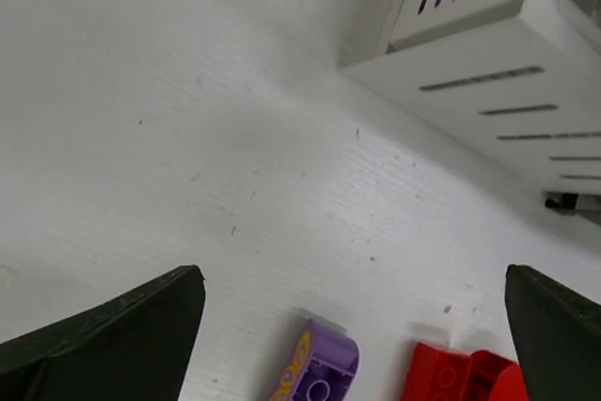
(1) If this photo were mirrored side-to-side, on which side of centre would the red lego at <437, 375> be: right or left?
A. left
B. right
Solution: A
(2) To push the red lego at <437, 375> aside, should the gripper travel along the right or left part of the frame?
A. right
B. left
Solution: A
